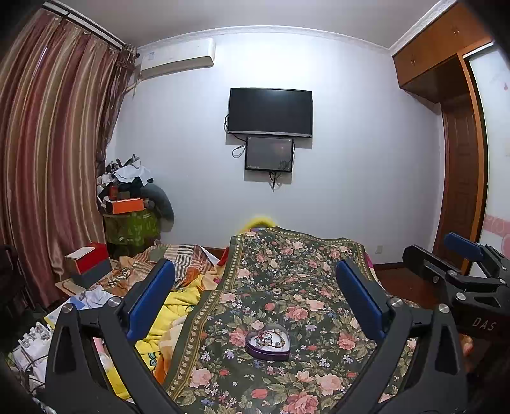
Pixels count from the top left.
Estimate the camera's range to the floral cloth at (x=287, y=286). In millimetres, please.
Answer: About 635 mm.
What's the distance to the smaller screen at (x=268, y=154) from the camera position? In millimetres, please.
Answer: About 1606 mm.
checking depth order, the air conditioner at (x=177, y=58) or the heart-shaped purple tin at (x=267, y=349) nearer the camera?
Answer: The heart-shaped purple tin.
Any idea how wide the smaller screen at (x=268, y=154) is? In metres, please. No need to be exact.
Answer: About 0.40 m.
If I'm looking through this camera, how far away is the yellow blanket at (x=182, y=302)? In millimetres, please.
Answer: About 550 mm.
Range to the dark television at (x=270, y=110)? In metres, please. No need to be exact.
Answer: About 1.55 m.
